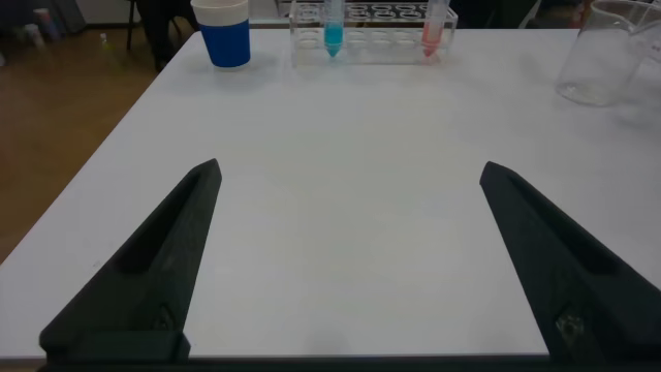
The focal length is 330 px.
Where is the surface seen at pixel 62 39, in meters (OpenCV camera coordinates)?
(-2.012, -1.113, 2.533)

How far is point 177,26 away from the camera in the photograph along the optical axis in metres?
2.580

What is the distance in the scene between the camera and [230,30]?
453 millimetres

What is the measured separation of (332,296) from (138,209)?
190 millimetres

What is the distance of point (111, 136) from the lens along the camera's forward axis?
0.376 m

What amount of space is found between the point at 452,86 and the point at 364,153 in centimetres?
20.4

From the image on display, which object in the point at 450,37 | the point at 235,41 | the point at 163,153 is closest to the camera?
the point at 163,153

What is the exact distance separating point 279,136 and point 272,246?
0.490 feet

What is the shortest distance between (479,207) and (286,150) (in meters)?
0.198

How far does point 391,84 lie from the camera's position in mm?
468

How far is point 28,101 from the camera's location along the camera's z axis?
1862mm

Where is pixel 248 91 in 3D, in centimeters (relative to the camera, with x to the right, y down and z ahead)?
(-10.3, -12.7, 45.2)

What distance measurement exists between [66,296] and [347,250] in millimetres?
208

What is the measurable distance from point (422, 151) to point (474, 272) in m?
0.147

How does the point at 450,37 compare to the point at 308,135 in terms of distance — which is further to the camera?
the point at 450,37

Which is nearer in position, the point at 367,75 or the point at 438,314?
the point at 438,314

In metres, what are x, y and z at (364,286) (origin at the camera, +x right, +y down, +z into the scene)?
(0.029, 0.074, 0.242)

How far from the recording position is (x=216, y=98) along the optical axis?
0.438m

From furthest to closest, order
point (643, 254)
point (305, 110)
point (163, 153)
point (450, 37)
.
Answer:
point (450, 37) > point (305, 110) > point (163, 153) > point (643, 254)

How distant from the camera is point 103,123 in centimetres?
169.8

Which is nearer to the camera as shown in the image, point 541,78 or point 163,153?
point 163,153

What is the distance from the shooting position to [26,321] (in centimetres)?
22.3

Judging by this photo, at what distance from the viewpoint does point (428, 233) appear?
0.277m
